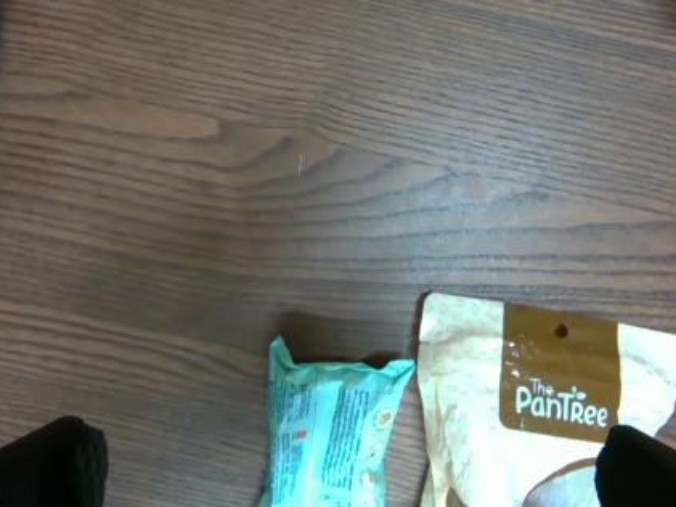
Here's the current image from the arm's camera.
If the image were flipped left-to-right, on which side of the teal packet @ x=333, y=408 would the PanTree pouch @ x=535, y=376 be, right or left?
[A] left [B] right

A

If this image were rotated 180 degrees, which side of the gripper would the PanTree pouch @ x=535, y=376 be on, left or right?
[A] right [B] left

B

